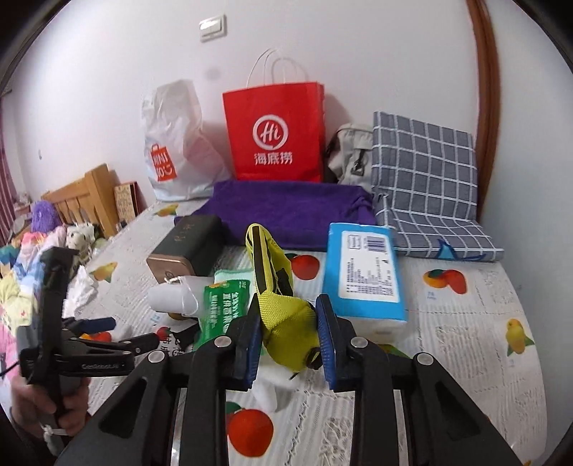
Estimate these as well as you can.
does the point at x=110, y=237 sit further than 10 inches away from the lens yes
does the white Miniso bag @ x=176, y=151 sit further than 10 inches away from the lens yes
does the red paper bag @ x=276, y=133 sit further than 8 inches away from the lens yes
does the grey bag @ x=349, y=154 sit further than 9 inches away from the lens yes
does the blue tissue pack @ x=365, y=272 sit further than 19 inches away from the lens no
does the point at x=128, y=260 sit further than 10 inches away from the lens yes
What's the z-distance of the checked cushion @ x=426, y=179 from the camera? 15.2 inches
How far away does the folded purple towel @ x=294, y=212 sit from the point where this was shot? 17.8 inches
